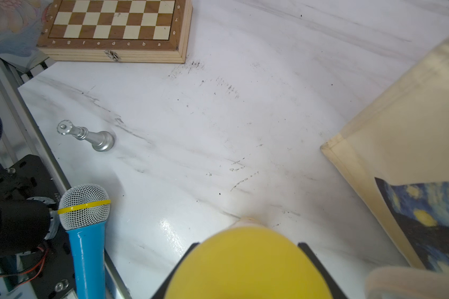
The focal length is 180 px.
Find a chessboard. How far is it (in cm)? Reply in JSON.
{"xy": [91, 30], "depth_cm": 30.0}
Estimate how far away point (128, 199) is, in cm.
26.2
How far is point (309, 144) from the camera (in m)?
0.28
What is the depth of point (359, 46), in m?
0.32
